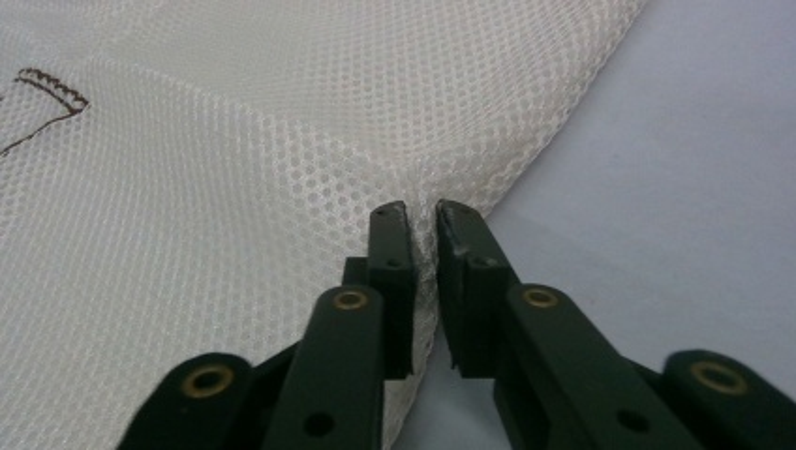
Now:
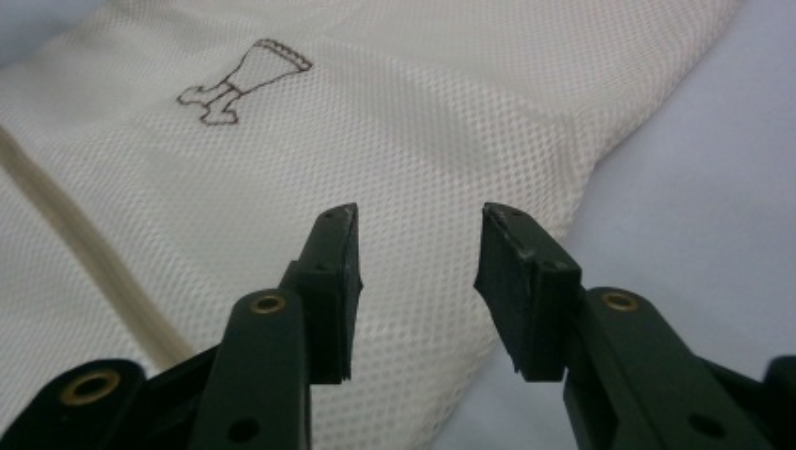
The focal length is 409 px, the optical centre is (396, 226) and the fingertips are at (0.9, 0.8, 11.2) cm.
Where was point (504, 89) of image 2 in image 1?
[329, 133]
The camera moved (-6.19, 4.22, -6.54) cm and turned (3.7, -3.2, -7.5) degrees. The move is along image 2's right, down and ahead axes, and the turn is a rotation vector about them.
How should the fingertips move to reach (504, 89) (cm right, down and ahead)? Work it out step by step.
Same point in image 1: (329, 133)
Lens distortion: small
Without the rotation = (329, 133) rotated by (-3.7, 3.2, 7.5) degrees = (364, 155)
Disparity in x = 364 - 504 = -140 px
Pixels from centre = 364 - 396 = -32 px
Depth = (focal length * move right - pixels from centre * move ahead) / disparity = (409 * (-6.19) - (-32) * (-6.54)) / (-140) = (-2531.71 - 209.28) / (-140) = -2740.99 / (-140) = 19.6 cm
Right of the camera = (x - centre x) * depth / focal length = (504 - 396) * 19.6 / 409 = 5.2 cm
Down from the camera = (y - centre y) * depth / focal length = (89 - 226) * 19.6 / 409 = -6.6 cm
From the fingertips = (right, down, depth) - fingertips = (5.2, -6.6, 19.6) - (0.9, 0.8, 11.2) = (4.3, -7.4, 8.4) cm
Is that point where the fingertips would close? no
